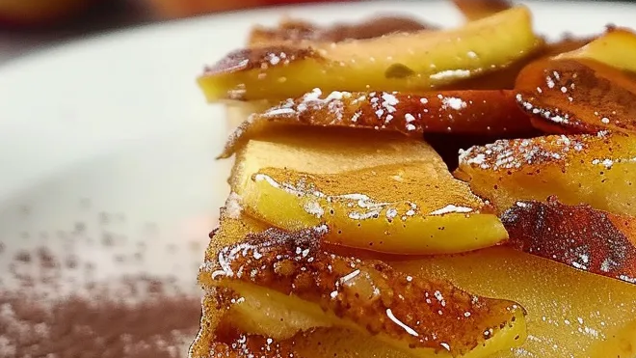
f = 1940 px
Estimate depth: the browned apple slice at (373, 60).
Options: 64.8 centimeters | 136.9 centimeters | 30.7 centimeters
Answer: 30.7 centimeters
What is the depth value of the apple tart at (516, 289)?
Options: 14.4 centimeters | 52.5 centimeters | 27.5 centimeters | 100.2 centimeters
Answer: 27.5 centimeters
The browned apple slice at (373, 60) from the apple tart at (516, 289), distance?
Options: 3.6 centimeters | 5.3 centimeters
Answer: 5.3 centimeters
